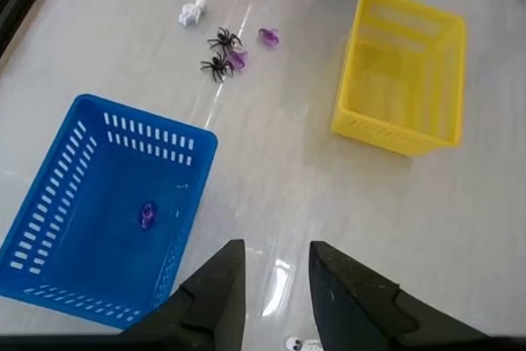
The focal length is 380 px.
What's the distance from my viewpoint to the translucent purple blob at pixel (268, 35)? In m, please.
Measured from the camera, the translucent purple blob at pixel (268, 35) is 0.397 m away.

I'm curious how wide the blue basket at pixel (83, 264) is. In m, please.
The blue basket at pixel (83, 264) measures 0.114 m across.

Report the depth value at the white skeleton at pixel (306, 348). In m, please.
The camera is separated from the white skeleton at pixel (306, 348) by 0.303 m.

